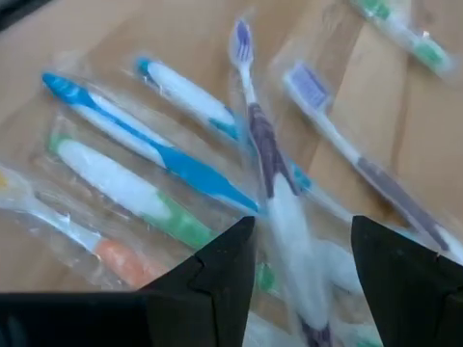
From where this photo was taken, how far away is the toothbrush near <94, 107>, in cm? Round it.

Approximately 15 centimetres.

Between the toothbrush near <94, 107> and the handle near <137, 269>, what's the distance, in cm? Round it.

Approximately 8 centimetres.

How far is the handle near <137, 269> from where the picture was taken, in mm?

Approximately 118 millimetres.

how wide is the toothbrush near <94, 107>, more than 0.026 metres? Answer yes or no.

No.

